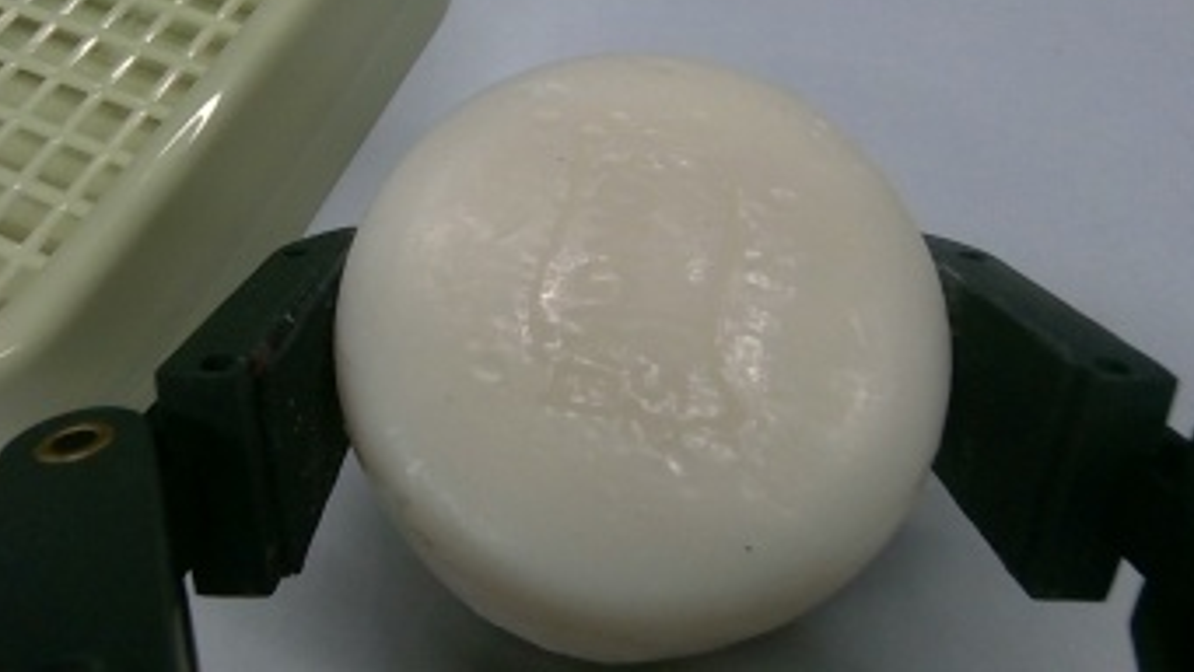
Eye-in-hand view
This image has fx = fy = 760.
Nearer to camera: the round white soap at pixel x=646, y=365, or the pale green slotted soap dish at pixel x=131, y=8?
That's the round white soap.
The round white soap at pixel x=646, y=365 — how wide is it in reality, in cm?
Looks like 5.9 cm.
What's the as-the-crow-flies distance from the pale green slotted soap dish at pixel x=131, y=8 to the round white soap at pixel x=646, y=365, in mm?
Roughly 119 mm in a straight line.
